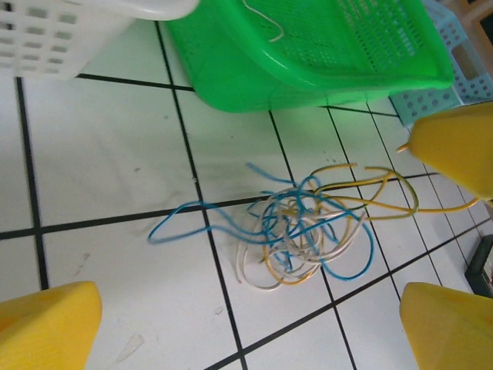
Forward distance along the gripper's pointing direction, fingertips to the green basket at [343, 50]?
40.7 cm
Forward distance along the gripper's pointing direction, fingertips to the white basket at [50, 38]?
8.3 cm
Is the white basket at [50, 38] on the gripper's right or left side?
left
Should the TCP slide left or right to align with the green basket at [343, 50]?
right
